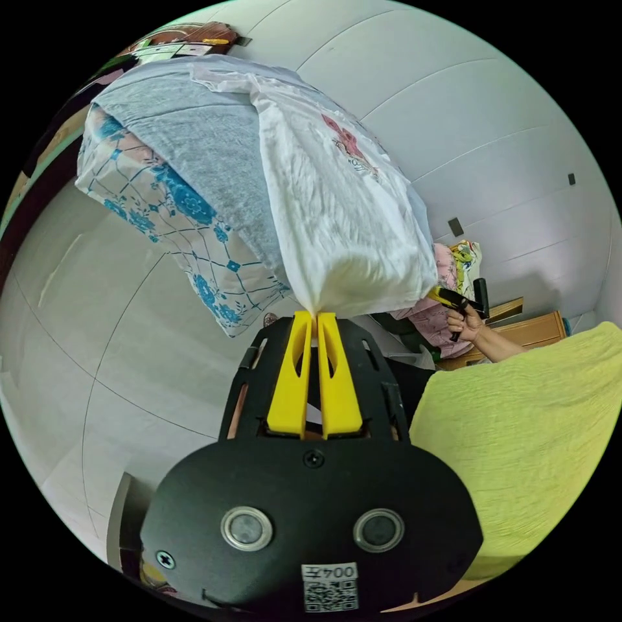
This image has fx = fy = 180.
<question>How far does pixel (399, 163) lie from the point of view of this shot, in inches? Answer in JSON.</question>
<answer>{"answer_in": 43.5}</answer>
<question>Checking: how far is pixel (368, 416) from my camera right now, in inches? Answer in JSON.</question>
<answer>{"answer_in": 2.5}</answer>
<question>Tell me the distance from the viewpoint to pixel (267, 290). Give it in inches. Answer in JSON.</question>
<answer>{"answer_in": 12.1}</answer>
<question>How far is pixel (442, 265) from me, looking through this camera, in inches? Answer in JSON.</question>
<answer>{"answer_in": 52.6}</answer>
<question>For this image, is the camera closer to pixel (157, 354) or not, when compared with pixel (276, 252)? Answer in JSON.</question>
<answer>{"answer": false}</answer>
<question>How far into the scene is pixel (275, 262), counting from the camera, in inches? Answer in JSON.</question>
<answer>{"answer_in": 8.5}</answer>
